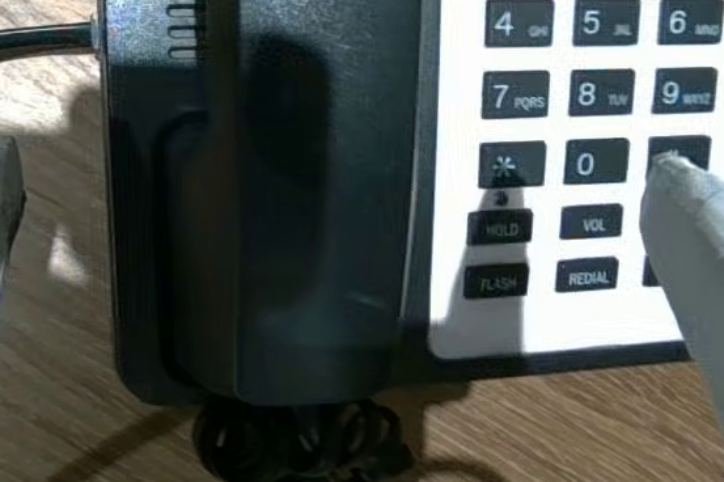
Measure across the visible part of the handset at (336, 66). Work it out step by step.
Actual size ≈ 3.8 cm
Endpoints: (199, 61), (418, 70)
Size in the image = √((418 − 199)² + (70 − 61)²) = 219 px
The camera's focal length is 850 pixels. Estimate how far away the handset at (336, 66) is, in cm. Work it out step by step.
Depth = focal length × actual size ÷ size in the image = 850 × 3.8 ÷ 219 = 14.7 cm
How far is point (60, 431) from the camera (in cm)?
21.9
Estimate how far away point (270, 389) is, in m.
0.158
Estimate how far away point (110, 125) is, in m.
0.176
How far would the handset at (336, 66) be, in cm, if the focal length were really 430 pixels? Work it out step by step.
Depth = focal length × actual size ÷ size in the image = 430 × 3.8 ÷ 219 = 7.5 cm
